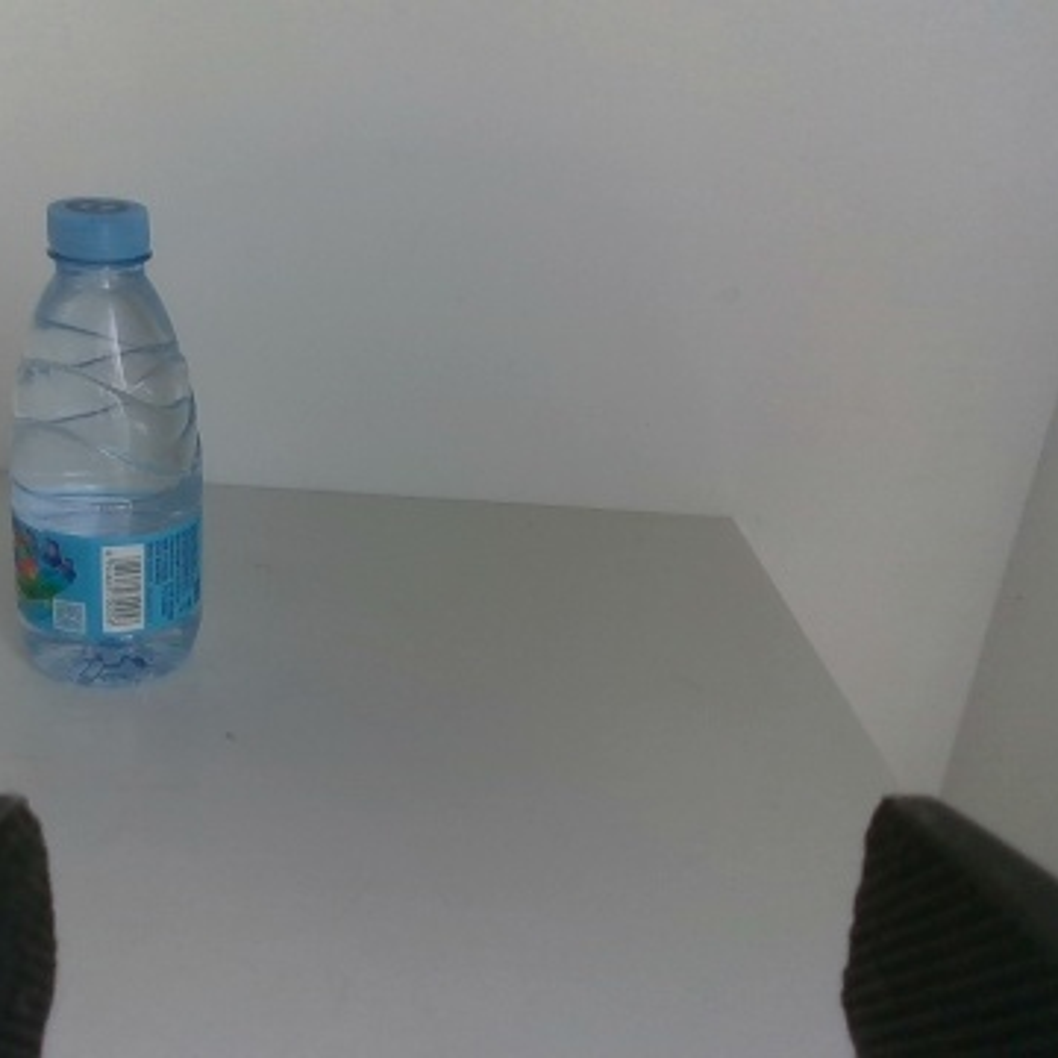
The real width of the bottle at x=107, y=445 is roughly 6.4 centimetres.
The length of the bottle at x=107, y=445 is about 17.1 centimetres.
